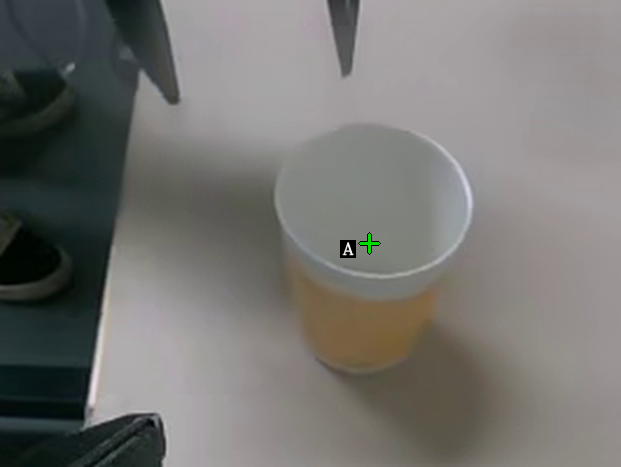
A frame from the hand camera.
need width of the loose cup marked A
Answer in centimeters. The loose cup marked A is approximately 6.4 cm in width.
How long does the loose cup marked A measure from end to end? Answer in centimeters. The estimate for the length of the loose cup marked A is 9.4 cm.
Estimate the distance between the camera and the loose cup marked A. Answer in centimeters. In camera coordinates, the loose cup marked A has a depth of 38.7 cm.
